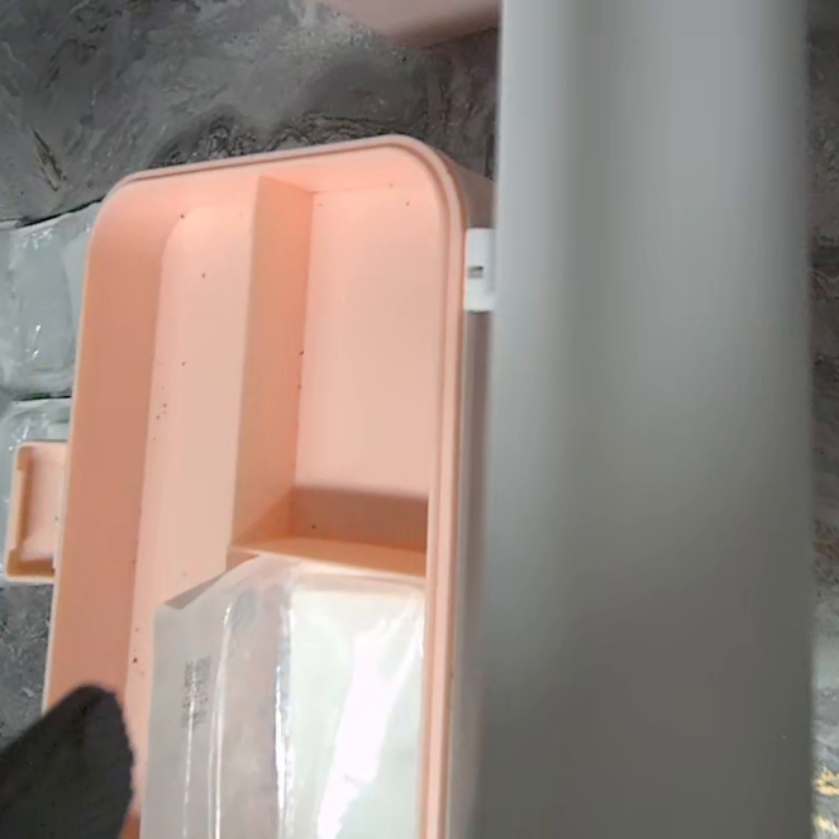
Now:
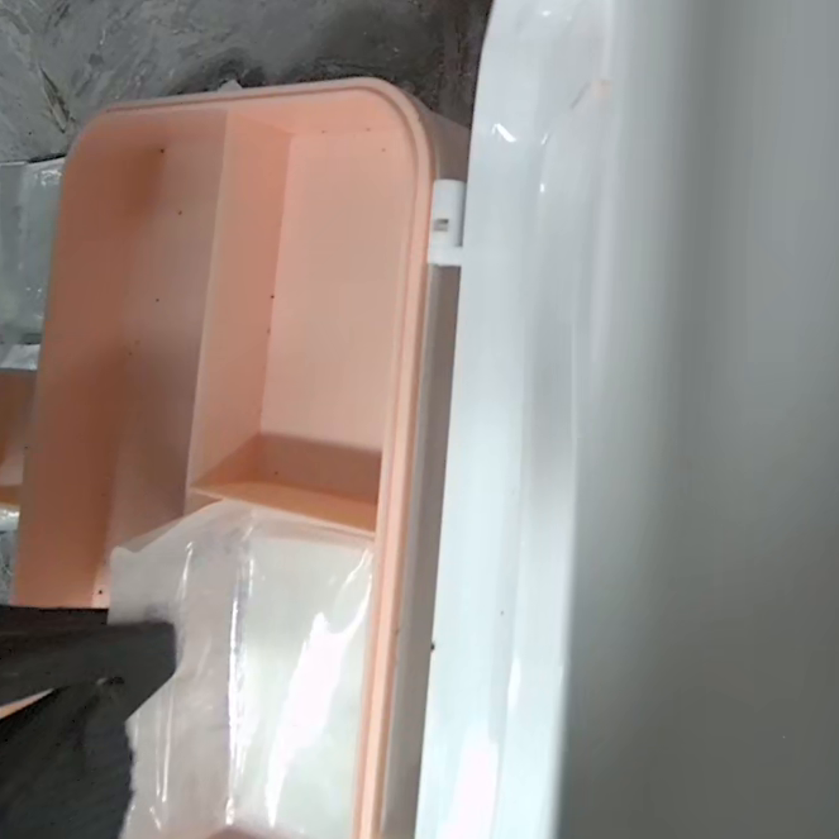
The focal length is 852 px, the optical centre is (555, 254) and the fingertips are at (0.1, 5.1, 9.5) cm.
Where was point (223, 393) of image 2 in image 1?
[259, 451]
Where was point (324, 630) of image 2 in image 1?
[373, 680]
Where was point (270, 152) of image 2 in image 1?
[296, 211]
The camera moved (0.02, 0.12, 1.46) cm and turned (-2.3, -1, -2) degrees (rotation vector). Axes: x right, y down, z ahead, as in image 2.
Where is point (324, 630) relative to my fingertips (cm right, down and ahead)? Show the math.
Match in image 1: (373, 680)
Lens distortion: small, but non-square pixels can throw off triangulation
Depth by eye ≈ 25.5 cm
Right of the camera ≈ -6.9 cm
Down from the camera ≈ 10.5 cm
From the fingertips = (right, down, depth) - fingertips = (-6.9, 10.5, 25.5) - (0.1, 5.1, 9.5) = (-7.0, 5.4, 16.0) cm
Is that point where the fingertips would close? no
